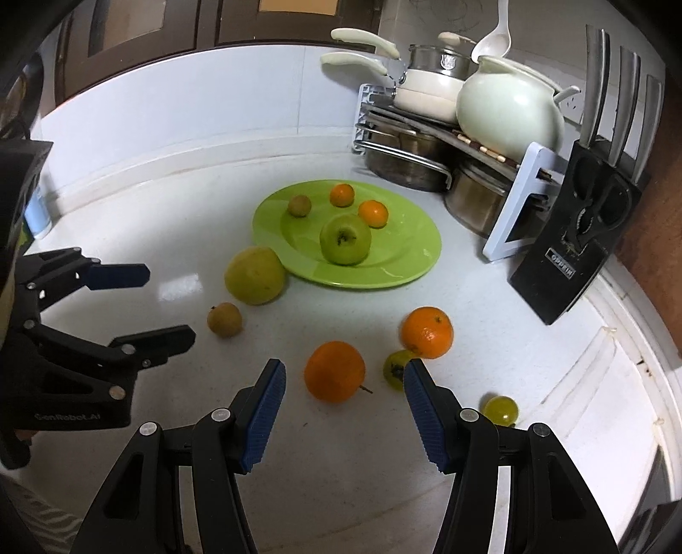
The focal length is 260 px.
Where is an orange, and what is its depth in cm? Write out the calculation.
Location: (335, 370)
Edge pixels: (314, 396), (354, 348)
Span in pixels = sqrt((354 - 314)^2 + (396 - 348)^2) = 62 px
Actual span ≈ 4.0 cm
Depth = focal length * actual span / span in pixels = 260 * 4.0 / 62 = 16.8 cm
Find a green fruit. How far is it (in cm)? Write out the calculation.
Location: (344, 235)
Edge pixels: (319, 239), (371, 239)
Span in pixels = 371 - 319 = 52 px
Actual span ≈ 4.8 cm
Depth = focal length * actual span / span in pixels = 260 * 4.8 / 52 = 24.0 cm
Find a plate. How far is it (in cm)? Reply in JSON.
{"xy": [406, 249], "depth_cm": 29.1}
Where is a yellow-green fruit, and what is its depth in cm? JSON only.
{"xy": [254, 275], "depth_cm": 19.4}
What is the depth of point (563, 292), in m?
0.222
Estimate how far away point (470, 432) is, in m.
0.065
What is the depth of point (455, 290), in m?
0.268
